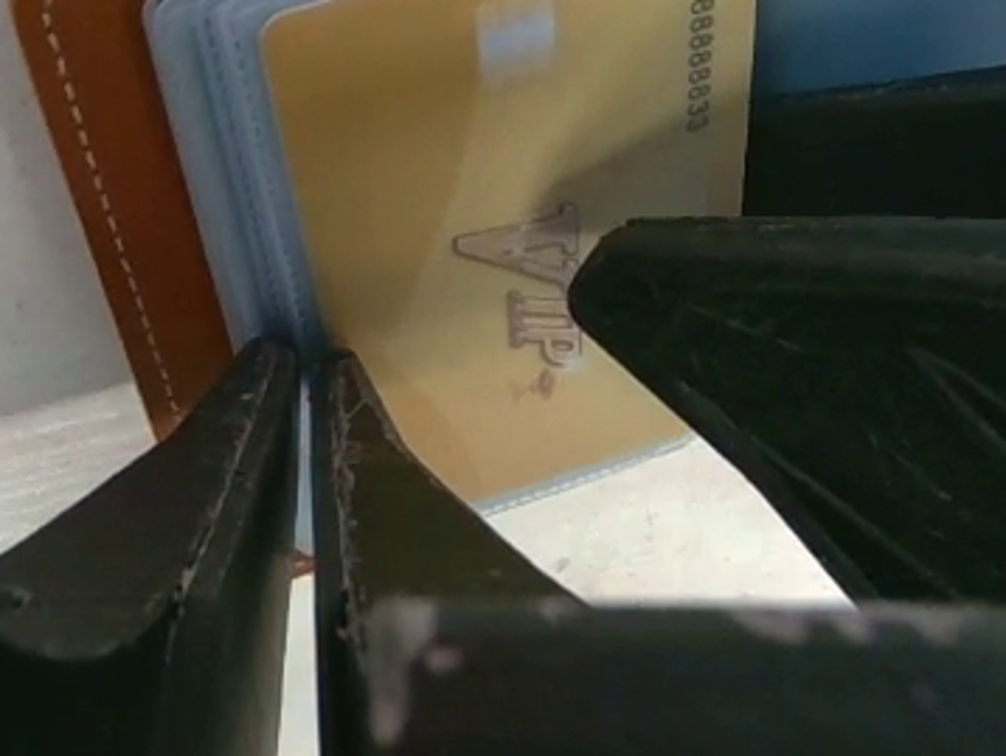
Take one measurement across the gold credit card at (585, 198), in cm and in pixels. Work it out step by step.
Physical span ≈ 5.2 cm
Edge pixels: (317, 277), (743, 153)
Span in the image = sqrt((743 - 317)^2 + (277 - 153)^2) = 444 px
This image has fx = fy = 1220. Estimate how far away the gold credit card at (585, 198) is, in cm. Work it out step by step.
Distance from the camera = focal length * physical span / span in the image = 1220 * 5.2 / 444 = 14.3 cm
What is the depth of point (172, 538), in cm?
8.5
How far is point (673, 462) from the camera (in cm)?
20.2
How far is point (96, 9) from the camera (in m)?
0.121
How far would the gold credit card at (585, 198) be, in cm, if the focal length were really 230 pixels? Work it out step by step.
Distance from the camera = focal length * physical span / span in the image = 230 * 5.2 / 444 = 2.7 cm
